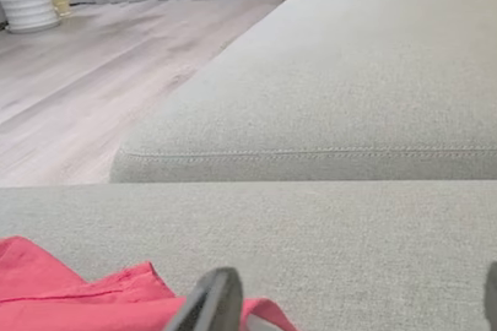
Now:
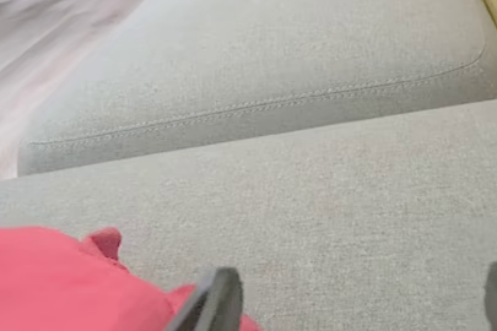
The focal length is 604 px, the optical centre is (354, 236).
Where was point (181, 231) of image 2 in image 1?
[284, 253]
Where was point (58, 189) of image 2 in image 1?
[167, 200]
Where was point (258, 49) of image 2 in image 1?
[346, 101]
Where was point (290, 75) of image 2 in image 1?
[374, 129]
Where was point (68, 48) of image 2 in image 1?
[144, 67]
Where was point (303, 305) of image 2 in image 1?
out of view
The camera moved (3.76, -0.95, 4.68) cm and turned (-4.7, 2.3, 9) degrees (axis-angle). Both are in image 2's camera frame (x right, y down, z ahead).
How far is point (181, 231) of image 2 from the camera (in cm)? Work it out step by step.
In image 1: (284, 253)
Lens distortion: small
Corrected for the turn = (284, 253) rotated by (4.7, -2.3, -9) degrees = (259, 216)
Disparity in x = 259 − 181 = 78 px
Pixels from centre = 259 − 354 = -95 px
Depth = (focal length × move right − pixels from centre × move ahead) / disparity = (604 × 3.76 − (-95) × 4.68) / 78 = (2271.04 − (-444.6)) / 78 = 2715.64 / 78 = 34.8 cm
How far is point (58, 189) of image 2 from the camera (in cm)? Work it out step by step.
In image 1: (167, 200)
Lens distortion: small
Corrected for the turn = (167, 200) rotated by (4.7, -2.3, -9) degrees = (132, 182)
Disparity in x = 132 − 58 = 74 px
Pixels from centre = 132 − 354 = -222 px
Depth = (focal length × move right − pixels from centre × move ahead) / disparity = (604 × 3.76 − (-222) × 4.68) / 74 = (2271.04 − (-1038.96)) / 74 = 3310 / 74 = 44.7 cm
